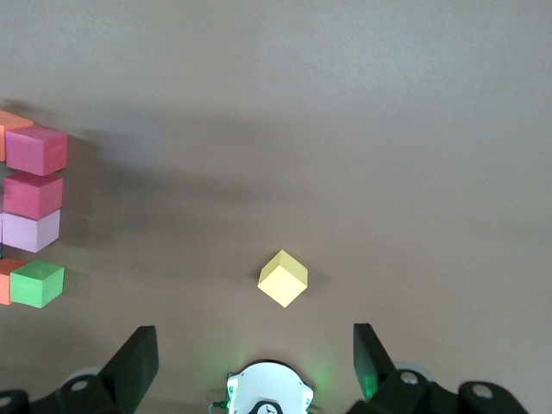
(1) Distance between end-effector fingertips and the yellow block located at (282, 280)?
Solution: 411 mm
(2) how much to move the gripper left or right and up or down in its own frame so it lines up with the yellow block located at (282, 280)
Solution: right 22 mm; down 110 mm
